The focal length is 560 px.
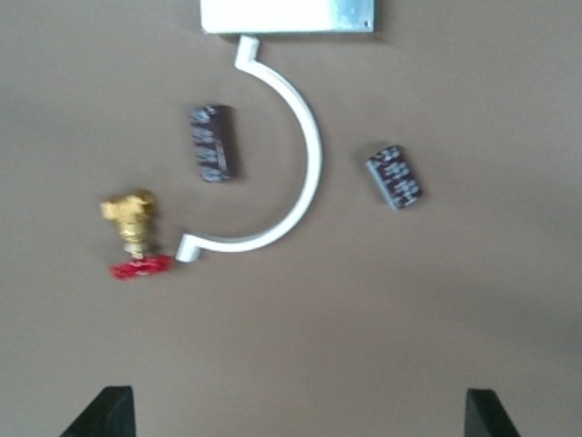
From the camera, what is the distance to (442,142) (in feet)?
1.501

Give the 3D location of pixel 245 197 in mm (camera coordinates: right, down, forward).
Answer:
(-39, -19, 498)

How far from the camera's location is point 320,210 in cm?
48.9

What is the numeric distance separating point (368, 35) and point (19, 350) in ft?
1.474

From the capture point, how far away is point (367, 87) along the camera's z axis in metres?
0.456

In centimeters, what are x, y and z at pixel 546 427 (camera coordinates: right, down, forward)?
(23.8, 19.5, 50.7)

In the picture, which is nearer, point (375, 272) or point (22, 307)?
point (375, 272)

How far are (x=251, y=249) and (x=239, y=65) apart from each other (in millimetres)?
161

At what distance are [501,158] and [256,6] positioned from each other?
230 millimetres

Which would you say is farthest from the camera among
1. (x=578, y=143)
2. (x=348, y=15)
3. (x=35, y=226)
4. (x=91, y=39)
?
(x=35, y=226)

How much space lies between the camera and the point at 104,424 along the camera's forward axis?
0.448 feet

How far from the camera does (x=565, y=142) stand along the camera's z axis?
441 millimetres

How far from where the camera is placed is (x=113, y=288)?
54.0cm

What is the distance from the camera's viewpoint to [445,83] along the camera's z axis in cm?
44.5

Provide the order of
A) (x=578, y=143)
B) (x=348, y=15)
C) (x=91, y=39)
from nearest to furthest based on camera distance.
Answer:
1. (x=348, y=15)
2. (x=578, y=143)
3. (x=91, y=39)

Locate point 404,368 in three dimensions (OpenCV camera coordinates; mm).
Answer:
(105, 138, 514)

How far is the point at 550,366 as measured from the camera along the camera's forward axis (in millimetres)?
491

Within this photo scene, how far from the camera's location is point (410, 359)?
511mm

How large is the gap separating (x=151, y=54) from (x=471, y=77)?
0.266 meters

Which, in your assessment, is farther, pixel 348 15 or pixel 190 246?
pixel 190 246

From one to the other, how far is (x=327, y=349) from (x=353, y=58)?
0.858ft

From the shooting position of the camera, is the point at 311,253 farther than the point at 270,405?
No

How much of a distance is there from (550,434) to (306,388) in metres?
0.233
